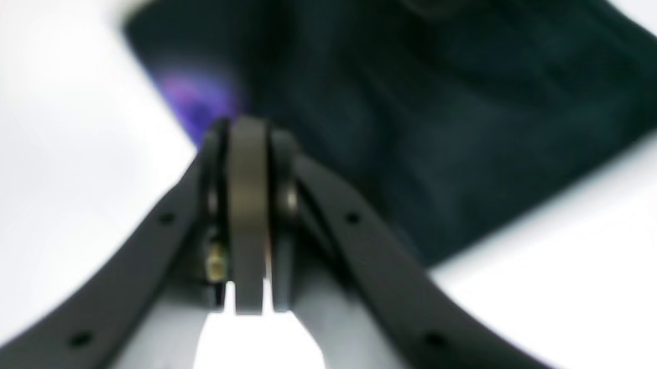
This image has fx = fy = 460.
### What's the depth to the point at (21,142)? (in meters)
About 0.241 meters

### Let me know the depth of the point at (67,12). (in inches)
About 10.1 inches

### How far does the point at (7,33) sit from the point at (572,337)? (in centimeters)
About 38.0 centimeters

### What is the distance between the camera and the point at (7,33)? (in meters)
About 0.246 meters

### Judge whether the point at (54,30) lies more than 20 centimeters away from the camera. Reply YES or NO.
YES

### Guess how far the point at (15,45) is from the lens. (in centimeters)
About 24.6 centimeters

